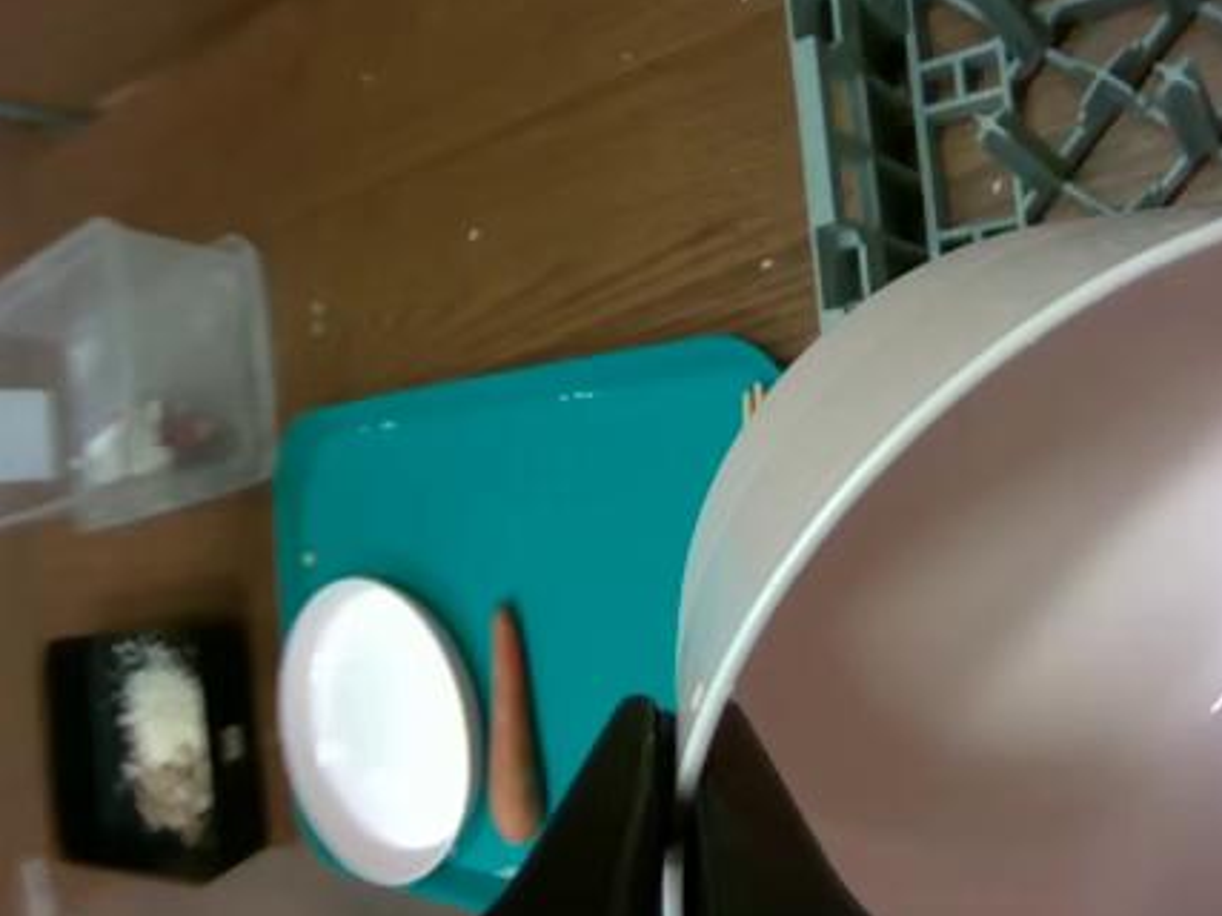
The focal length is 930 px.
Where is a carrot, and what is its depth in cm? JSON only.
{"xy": [507, 745], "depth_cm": 50.6}
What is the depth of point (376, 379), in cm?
61.6
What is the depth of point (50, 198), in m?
0.924
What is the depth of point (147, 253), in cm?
62.5
